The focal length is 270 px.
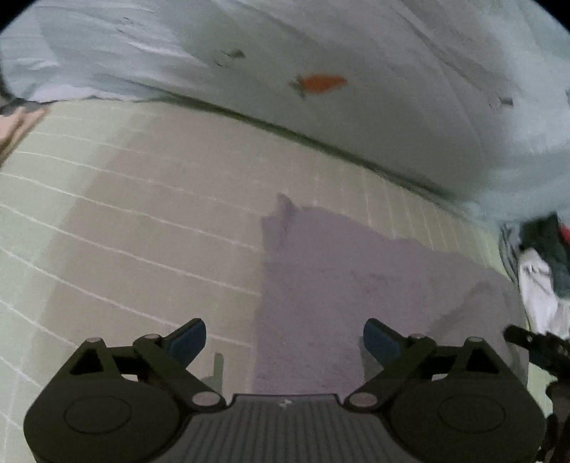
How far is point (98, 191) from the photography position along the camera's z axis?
234 mm

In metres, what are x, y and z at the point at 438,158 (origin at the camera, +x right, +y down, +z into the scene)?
(0.253, -0.174, 0.371)

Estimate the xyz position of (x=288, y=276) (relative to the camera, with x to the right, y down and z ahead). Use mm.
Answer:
(1, 13, 244)

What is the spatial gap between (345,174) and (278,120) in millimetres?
132

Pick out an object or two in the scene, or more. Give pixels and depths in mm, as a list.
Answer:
- light blue printed duvet (356, 89): 302 mm
- pale lilac garment (338, 278): 259 mm
- green checked sheet (125, 214): 232 mm

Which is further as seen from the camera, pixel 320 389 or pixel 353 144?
pixel 353 144

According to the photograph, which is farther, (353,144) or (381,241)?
(353,144)

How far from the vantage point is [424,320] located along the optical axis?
0.261m

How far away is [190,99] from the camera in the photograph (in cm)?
35.3

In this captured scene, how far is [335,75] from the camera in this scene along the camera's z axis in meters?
0.288

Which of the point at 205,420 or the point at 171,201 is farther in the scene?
the point at 171,201

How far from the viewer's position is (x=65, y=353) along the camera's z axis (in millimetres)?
148

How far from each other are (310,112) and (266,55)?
0.109m

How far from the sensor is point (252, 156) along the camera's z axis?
335mm

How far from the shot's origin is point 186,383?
68 mm

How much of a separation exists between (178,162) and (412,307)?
32.0cm

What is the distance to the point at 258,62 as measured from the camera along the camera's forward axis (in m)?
0.284

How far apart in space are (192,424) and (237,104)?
0.413m
